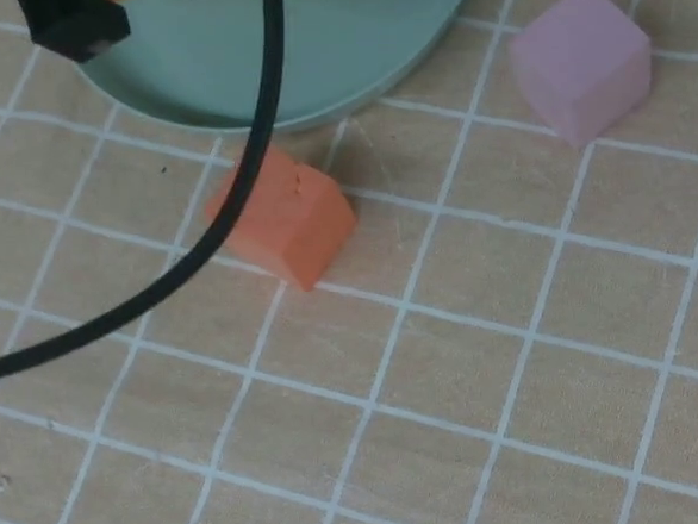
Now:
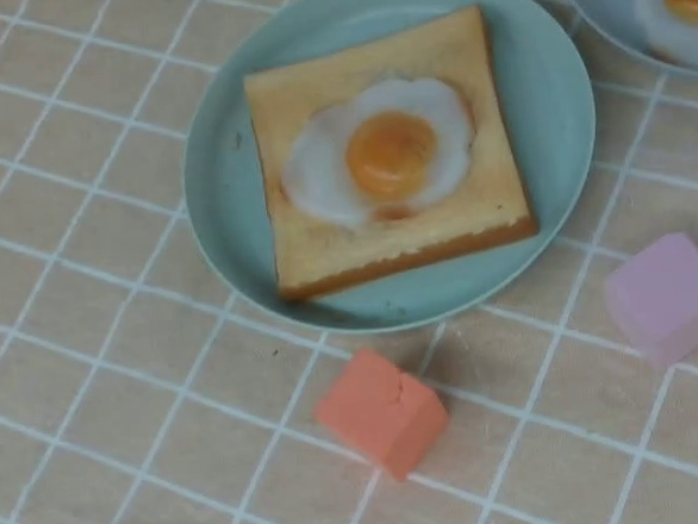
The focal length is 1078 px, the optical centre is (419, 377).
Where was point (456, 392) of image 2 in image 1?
[363, 192]
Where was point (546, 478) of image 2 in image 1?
[463, 271]
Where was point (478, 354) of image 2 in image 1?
[383, 150]
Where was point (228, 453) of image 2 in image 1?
[119, 279]
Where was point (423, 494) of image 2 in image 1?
[333, 302]
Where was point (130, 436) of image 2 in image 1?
[11, 272]
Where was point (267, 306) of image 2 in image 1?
[151, 114]
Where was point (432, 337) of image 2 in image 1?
[333, 137]
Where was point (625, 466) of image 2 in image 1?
[547, 251]
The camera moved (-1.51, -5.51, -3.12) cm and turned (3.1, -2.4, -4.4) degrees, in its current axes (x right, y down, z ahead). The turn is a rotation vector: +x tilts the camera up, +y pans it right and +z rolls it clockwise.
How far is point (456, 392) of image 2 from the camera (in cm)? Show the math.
Match in image 1: (363, 192)
Lens distortion: small
With the camera's turn undone = (363, 192) rotated by (-3.1, 2.4, 4.4) degrees = (420, 250)
Disparity in y = 250 - 392 = -142 px
Pixels from centre = 250 - 377 = -127 px
Depth = (focal length * move down - pixels from centre * move ahead) / disparity = (1078 * (-5.51) - (-127) * (-3.12)) / (-142) = (-5939.78 - 396.24) / (-142) = -6336.02 / (-142) = 44.6 cm
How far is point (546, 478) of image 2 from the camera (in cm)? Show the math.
Match in image 1: (463, 271)
Lens distortion: small
With the camera's turn undone = (463, 271) rotated by (-3.1, 2.4, 4.4) degrees = (514, 335)
Disparity in y = 335 - 478 = -143 px
Pixels from centre = 335 - 377 = -42 px
Depth = (focal length * move down - pixels from centre * move ahead) / disparity = (1078 * (-5.51) - (-42) * (-3.12)) / (-143) = (-5939.78 - 131.04) / (-143) = -6070.82 / (-143) = 42.5 cm
